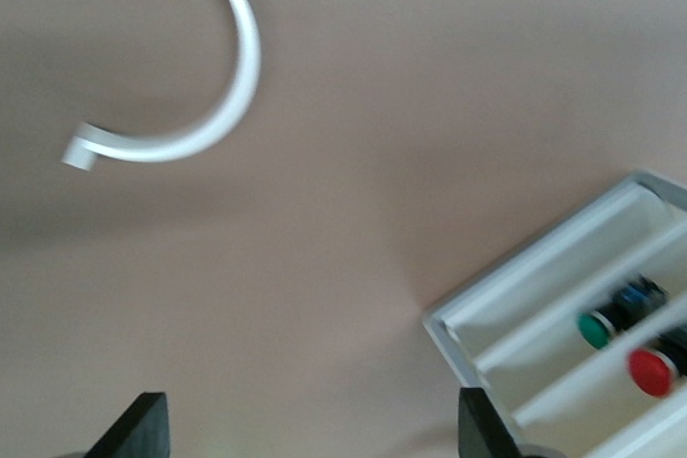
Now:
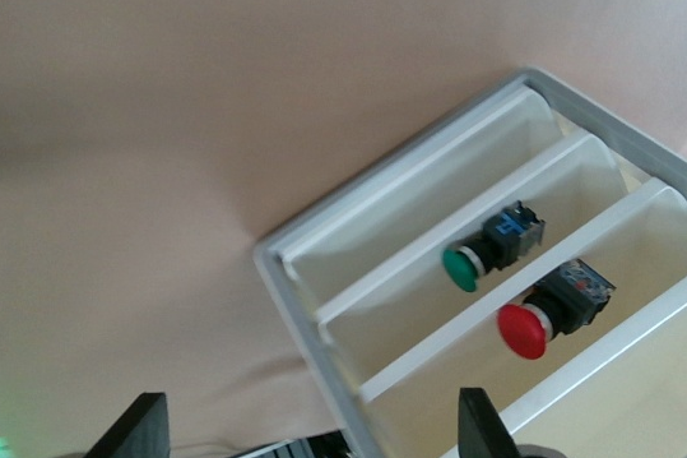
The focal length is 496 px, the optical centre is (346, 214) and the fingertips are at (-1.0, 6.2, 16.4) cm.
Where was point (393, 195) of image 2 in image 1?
[533, 274]
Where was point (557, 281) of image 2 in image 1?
[679, 333]
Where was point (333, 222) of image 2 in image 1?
[484, 295]
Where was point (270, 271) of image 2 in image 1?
[437, 332]
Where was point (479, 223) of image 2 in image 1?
[608, 295]
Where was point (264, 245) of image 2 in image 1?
[430, 312]
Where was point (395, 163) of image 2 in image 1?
[533, 248]
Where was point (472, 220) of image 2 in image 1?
[601, 290]
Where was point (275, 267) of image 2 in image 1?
[441, 330]
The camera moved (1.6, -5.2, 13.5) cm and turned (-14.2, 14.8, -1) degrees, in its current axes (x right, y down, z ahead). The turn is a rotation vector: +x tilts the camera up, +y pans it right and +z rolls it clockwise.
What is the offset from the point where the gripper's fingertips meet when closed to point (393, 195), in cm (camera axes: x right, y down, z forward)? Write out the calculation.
In image 1: (533, 274)
Lens distortion: small
Corrected for the turn = (533, 274) rotated by (14.2, -14.8, 1) degrees = (396, 152)
Parallax in y = 152 - 195 = -43 px
Pixels from centre = 152 - 214 = -62 px
Depth = (focal length * move down - pixels from centre * move ahead) / parallax = (496 * (-5.2) - (-62) * 13.5) / (-43) = (-2579.2 - (-837)) / (-43) = -1742.2 / (-43) = 40.5 cm
Right of the camera = (x - centre x) * depth / focal length = (393 - 346) * 40.5 / 496 = 3.8 cm
Down from the camera = (y - centre y) * depth / focal length = (195 - 214) * 40.5 / 496 = -1.6 cm
Offset = (right, down, depth) - fingertips = (3.8, -1.6, 40.5) - (-1.0, 6.2, 16.4) = (4.8, -7.8, 24.1) cm
Between the fingers? no
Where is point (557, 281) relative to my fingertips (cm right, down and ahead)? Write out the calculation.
In image 1: (679, 333)
Lens distortion: small
Corrected for the turn = (679, 333) rotated by (14.2, -14.8, 1) degrees = (511, 205)
Parallax in y = 205 - 281 = -76 px
Pixels from centre = 205 - 214 = -9 px
Depth = (focal length * move down - pixels from centre * move ahead) / parallax = (496 * (-5.2) - (-9) * 13.5) / (-76) = (-2579.2 - (-121.5)) / (-76) = -2457.7 / (-76) = 32.3 cm
Right of the camera = (x - centre x) * depth / focal length = (557 - 346) * 32.3 / 496 = 13.7 cm
Down from the camera = (y - centre y) * depth / focal length = (281 - 214) * 32.3 / 496 = 4.4 cm
Offset = (right, down, depth) - fingertips = (13.7, 4.4, 32.3) - (-1.0, 6.2, 16.4) = (14.7, -1.8, 15.9) cm
Between the fingers? no
